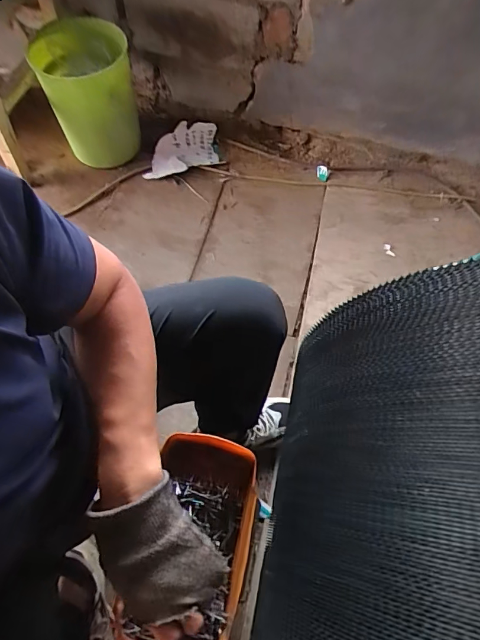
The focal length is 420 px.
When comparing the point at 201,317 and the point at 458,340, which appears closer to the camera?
the point at 458,340

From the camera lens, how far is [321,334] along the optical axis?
1.614ft

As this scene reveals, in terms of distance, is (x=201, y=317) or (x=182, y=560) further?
(x=201, y=317)

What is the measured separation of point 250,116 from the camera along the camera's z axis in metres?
1.326

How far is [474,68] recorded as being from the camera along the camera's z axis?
1107 mm

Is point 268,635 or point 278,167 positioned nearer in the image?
point 268,635

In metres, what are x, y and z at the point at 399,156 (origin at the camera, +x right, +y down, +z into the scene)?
(0.491, -0.504, 1.294)

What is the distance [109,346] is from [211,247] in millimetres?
743

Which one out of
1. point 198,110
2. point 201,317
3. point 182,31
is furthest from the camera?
point 198,110

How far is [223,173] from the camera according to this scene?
4.082 ft

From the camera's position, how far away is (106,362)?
1.392 feet

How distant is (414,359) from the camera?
35.4cm

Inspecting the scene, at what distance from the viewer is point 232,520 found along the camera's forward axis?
1.590 ft

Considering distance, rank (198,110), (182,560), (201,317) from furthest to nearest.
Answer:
(198,110) > (201,317) > (182,560)

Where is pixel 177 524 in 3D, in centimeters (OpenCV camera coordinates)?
(-5.8, 18.9, 38.8)

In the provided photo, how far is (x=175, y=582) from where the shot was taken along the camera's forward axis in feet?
1.219

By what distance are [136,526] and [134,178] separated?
1.042 m

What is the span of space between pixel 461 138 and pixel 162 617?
1.378m

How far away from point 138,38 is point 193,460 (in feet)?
3.977

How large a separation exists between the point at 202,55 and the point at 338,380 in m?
1.135

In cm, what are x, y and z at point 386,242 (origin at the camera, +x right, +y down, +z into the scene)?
(40.7, -21.4, 116.3)

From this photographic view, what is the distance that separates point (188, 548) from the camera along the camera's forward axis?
0.386m

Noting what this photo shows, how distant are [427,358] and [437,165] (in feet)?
3.814
